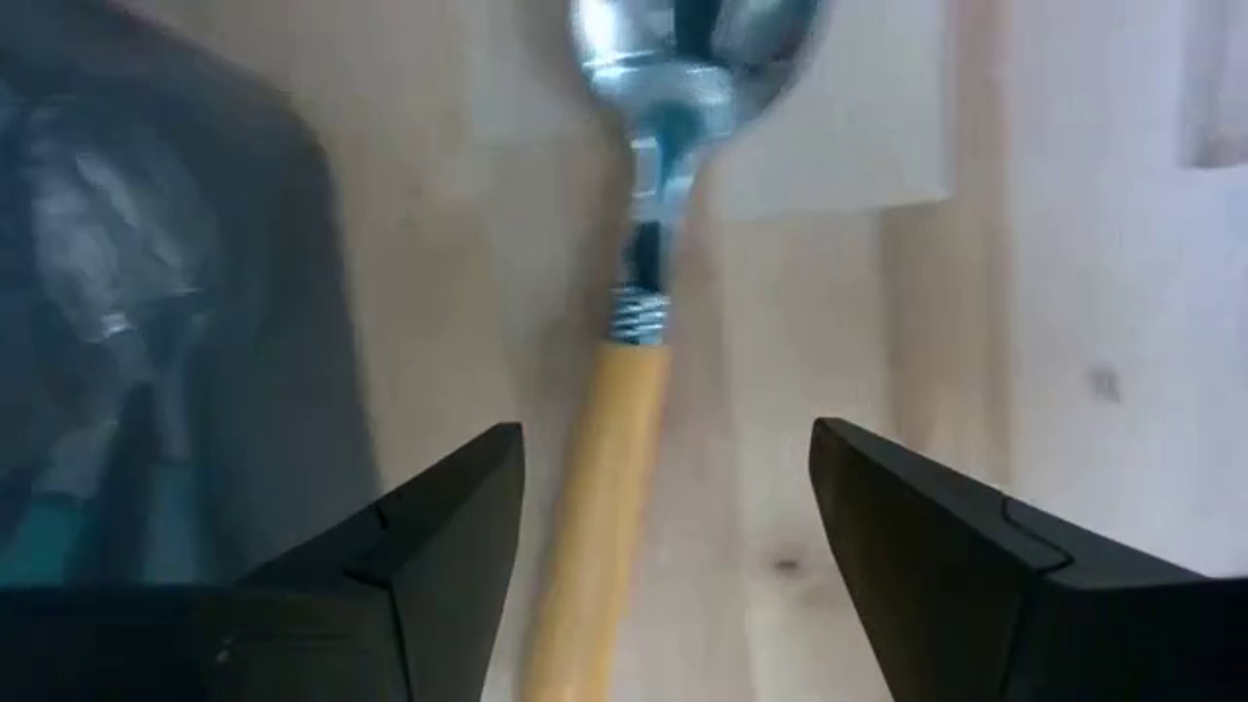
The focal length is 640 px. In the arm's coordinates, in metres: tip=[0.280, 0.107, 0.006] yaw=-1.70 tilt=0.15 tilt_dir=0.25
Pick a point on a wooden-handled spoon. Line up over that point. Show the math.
Wooden-handled spoon: at (623, 468)
Going straight down, the gripper lands at: (679, 423)
Offset right in the picture ≈ -0.010 m
Offset up in the picture ≈ -0.005 m
Picture right, in the arm's axes = (cos(yaw), sin(yaw)) = (cos(-1.70), sin(-1.70)) = (-0.129, -0.992)
Picture up, in the arm's axes = (-sin(yaw), cos(yaw)) = (0.992, -0.129)
Move = offset right × picture right + offset up × picture up = -0.010 × (-0.129, -0.992) + (-0.005) × (0.992, -0.129) = (-0.004, 0.011) m
Target = tip + move = (0.280, 0.107) + (-0.004, 0.011) = (0.276, 0.118) m
Distance to move = √((-0.004)² + 0.011²) = 0.012 m
Lined up already (within 0.02 m)? 0.012 < 0.02, so yes
